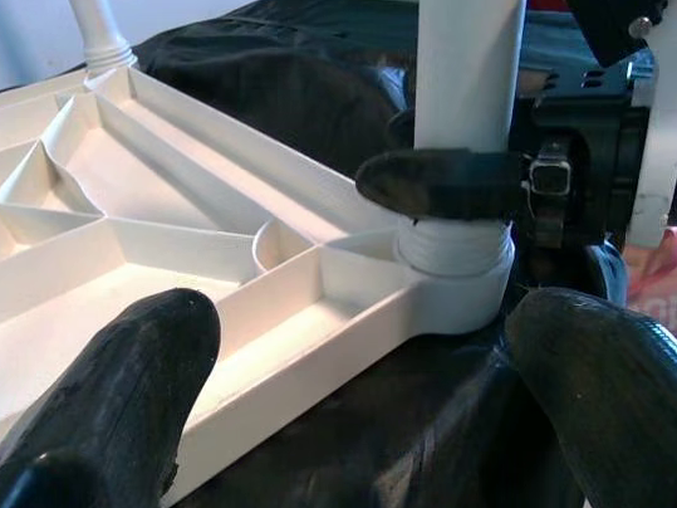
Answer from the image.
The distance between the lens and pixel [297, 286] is 23.4 centimetres.
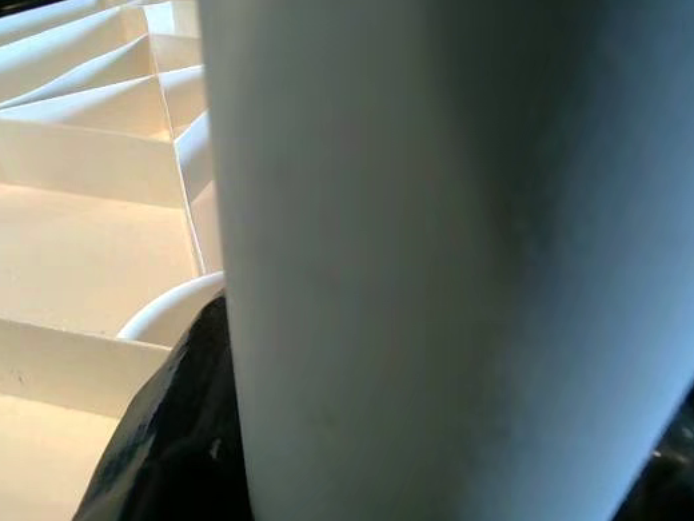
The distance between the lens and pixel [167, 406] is 6.1 centimetres.
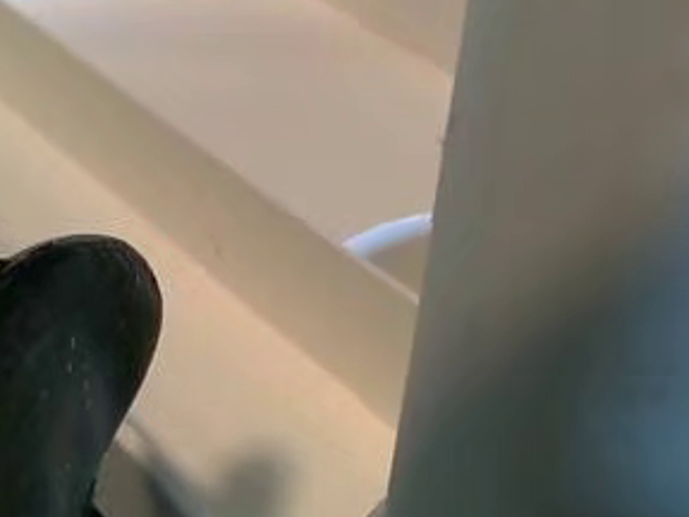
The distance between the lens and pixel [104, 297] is 8.5 centimetres.
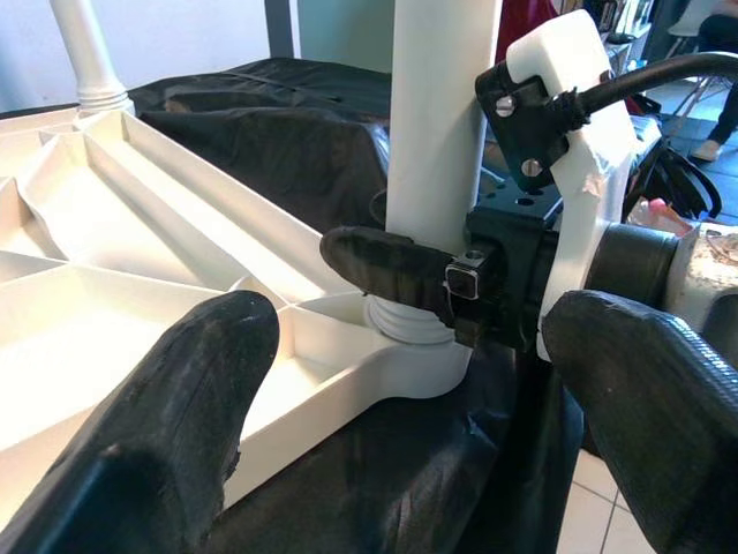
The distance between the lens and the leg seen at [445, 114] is 16.4 centimetres.
